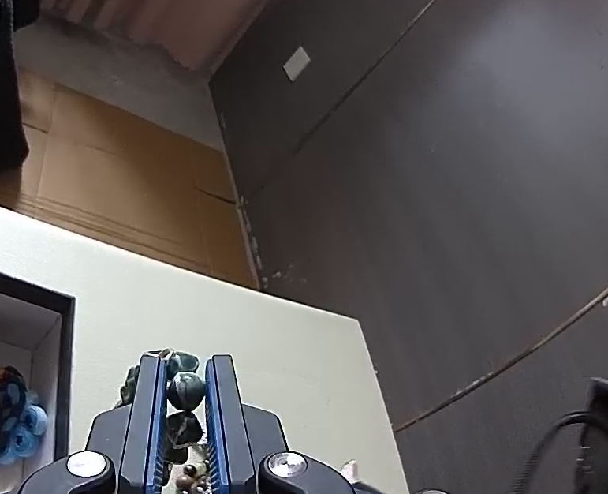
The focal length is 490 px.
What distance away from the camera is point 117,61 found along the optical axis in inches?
54.67

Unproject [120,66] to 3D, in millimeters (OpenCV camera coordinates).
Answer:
(-557, -576, 1377)

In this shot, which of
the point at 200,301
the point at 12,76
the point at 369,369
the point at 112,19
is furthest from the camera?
the point at 112,19

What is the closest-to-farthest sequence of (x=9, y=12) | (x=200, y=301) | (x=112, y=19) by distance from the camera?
1. (x=200, y=301)
2. (x=9, y=12)
3. (x=112, y=19)

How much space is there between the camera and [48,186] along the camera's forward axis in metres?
0.893

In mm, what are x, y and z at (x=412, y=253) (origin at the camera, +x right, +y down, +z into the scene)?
(202, 12, 887)

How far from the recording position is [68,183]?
3.087ft

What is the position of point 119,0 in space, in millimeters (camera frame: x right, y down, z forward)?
(-541, -786, 1308)

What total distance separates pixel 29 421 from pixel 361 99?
3.424 feet

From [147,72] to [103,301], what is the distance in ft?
4.508

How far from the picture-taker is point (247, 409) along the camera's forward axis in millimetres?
102

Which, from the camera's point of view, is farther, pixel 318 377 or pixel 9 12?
pixel 9 12

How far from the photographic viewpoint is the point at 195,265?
106.7cm

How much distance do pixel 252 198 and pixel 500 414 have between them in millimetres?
866

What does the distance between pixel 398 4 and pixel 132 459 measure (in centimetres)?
121.7

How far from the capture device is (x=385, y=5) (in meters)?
1.118

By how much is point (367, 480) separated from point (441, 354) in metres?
0.458

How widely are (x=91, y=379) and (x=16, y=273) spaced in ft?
0.260

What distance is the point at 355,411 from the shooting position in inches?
15.67

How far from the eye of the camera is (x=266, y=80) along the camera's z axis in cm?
141.9

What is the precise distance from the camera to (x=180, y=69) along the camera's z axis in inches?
64.20

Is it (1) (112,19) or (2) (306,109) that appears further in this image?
(1) (112,19)
